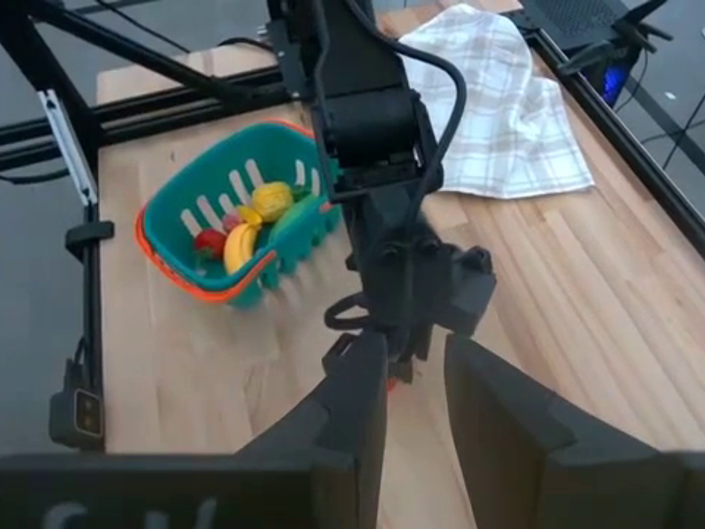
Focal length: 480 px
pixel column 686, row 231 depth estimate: 23.1 inches
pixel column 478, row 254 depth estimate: 15.4 inches
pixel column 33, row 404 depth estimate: 55.3 inches
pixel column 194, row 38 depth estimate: 90.0 inches
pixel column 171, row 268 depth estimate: 20.1 inches
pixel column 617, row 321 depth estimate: 21.1 inches
